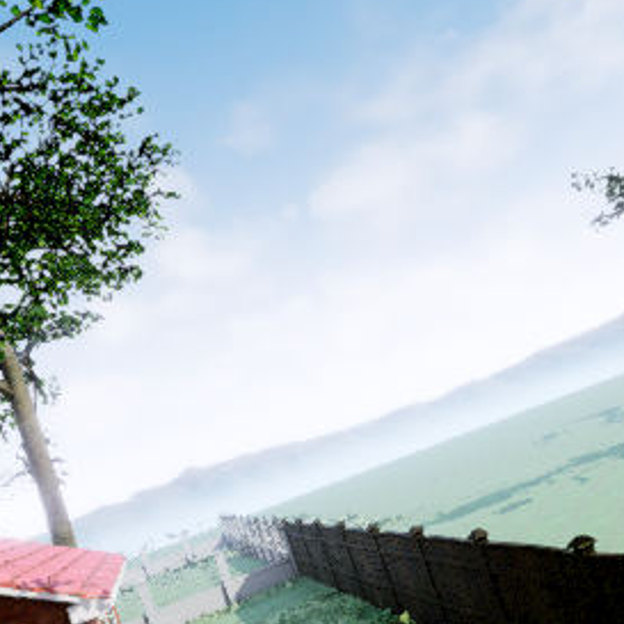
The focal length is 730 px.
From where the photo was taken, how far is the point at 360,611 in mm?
20229

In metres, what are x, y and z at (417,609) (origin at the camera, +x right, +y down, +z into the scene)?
(2.60, 7.21, 16.75)

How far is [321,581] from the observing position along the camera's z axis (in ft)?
88.6

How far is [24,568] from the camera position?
1410 centimetres

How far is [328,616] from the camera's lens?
826 inches

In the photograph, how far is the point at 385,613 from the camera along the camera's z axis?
63.0ft

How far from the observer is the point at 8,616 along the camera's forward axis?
12.4 metres

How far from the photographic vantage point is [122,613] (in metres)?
40.4

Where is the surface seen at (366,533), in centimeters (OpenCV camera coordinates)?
(157, 604, 1910)

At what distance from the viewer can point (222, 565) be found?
3023cm

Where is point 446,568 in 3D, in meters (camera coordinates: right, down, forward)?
(2.80, 5.26, 14.15)

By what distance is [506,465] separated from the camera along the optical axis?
4544 cm
